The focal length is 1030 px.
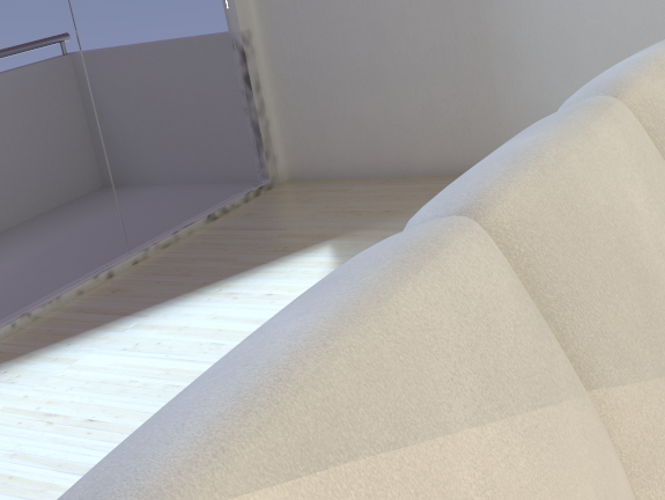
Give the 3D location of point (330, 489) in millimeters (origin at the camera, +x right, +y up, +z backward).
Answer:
(-2, -175, -768)

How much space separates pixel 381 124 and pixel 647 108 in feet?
10.2

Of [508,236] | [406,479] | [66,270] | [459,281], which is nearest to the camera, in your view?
[406,479]

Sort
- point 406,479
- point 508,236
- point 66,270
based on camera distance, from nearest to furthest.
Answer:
point 406,479
point 508,236
point 66,270

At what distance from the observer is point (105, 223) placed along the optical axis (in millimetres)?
4075

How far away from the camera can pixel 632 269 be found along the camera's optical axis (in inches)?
50.6

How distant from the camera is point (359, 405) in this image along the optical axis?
82cm

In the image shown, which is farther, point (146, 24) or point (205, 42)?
point (205, 42)

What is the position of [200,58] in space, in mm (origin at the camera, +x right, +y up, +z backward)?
(-594, 862, -4561)

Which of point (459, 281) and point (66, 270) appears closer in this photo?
point (459, 281)

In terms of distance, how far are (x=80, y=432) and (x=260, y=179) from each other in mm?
2370

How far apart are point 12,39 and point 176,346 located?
4.33 ft

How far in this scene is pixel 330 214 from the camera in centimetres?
436

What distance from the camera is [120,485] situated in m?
0.71

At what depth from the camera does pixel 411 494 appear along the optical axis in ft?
2.70

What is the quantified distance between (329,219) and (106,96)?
1041mm

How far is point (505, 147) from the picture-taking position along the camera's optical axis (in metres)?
1.41

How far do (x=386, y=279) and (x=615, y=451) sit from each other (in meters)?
0.38

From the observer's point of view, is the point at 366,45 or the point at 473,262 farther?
the point at 366,45

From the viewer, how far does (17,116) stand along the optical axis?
3.68m

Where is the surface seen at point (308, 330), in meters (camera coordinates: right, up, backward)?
(-0.02, -0.07, -0.87)

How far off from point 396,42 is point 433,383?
12.4 ft

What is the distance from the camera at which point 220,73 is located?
15.4ft
